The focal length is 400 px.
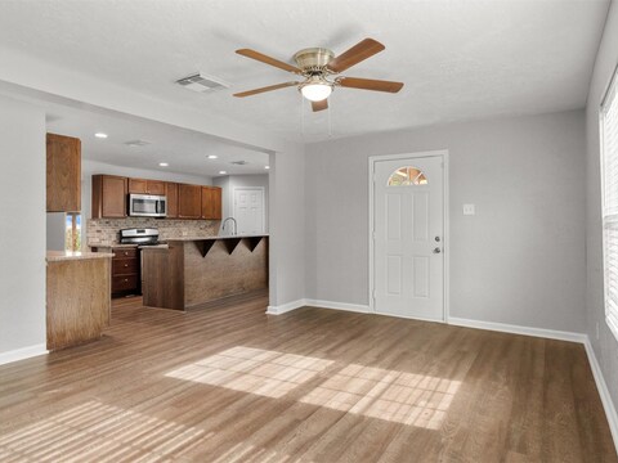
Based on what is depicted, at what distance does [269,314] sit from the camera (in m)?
5.26

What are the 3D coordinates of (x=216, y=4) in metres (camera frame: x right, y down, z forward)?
(-0.51, -1.25, 2.22)

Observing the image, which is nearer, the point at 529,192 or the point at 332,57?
the point at 332,57

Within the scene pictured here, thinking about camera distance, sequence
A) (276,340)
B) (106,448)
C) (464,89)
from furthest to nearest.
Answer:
(276,340) > (464,89) > (106,448)

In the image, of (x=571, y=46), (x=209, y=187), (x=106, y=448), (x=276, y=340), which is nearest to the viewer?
(x=106, y=448)

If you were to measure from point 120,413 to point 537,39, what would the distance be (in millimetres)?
3585

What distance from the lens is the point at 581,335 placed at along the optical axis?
12.7 feet

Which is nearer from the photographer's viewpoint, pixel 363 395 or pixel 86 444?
pixel 86 444

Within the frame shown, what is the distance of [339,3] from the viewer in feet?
7.17

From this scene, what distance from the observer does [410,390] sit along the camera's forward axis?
2.82 meters

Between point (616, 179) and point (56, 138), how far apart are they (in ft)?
15.6

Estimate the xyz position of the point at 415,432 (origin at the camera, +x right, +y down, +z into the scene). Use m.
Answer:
(0.61, 1.15, 2.24)

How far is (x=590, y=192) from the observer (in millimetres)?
3386

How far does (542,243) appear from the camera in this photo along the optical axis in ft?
13.3

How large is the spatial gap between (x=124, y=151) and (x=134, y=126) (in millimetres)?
1629

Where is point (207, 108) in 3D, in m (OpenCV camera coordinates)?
(-1.02, -1.25, 4.07)

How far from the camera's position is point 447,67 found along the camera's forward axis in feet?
9.80

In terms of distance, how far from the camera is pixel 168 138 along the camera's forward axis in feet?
17.7

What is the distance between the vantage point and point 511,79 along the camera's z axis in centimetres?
319

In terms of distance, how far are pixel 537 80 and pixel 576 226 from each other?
1.61 metres

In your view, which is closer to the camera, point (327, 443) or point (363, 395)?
point (327, 443)

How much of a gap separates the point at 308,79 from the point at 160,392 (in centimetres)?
242

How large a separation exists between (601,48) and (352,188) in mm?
3206
